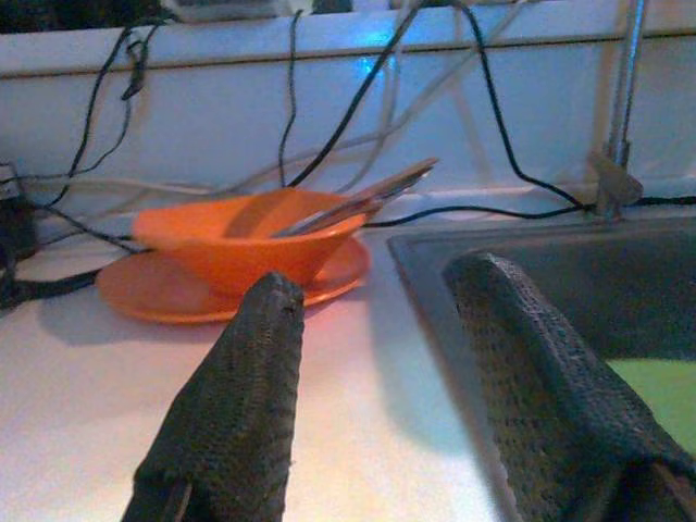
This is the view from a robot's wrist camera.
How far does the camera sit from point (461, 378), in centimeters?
22.8 cm
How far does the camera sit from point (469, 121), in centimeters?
50.2 cm
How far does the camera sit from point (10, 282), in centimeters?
36.6 cm
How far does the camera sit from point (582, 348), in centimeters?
6.7 cm
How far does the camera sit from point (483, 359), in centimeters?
8.7 cm
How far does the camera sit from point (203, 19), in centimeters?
44.5 cm
